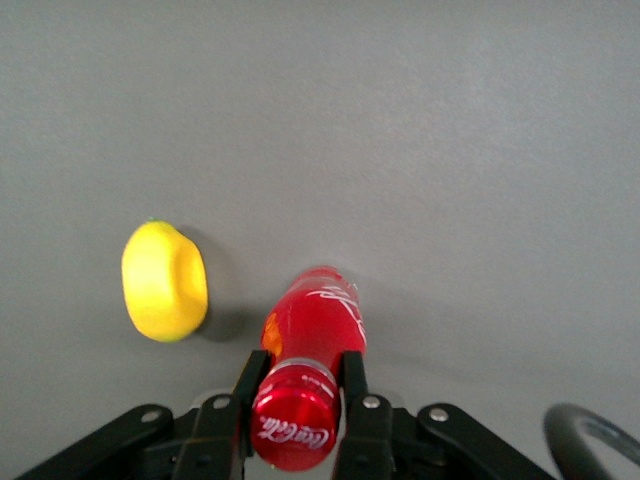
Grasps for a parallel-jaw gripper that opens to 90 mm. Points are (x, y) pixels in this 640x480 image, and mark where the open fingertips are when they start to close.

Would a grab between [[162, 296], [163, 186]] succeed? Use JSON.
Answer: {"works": false, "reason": "finger_hits_object"}

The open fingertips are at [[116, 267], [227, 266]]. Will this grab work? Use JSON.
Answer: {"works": true}

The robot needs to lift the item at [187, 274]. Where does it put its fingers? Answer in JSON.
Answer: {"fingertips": [[120, 282], [227, 276]]}

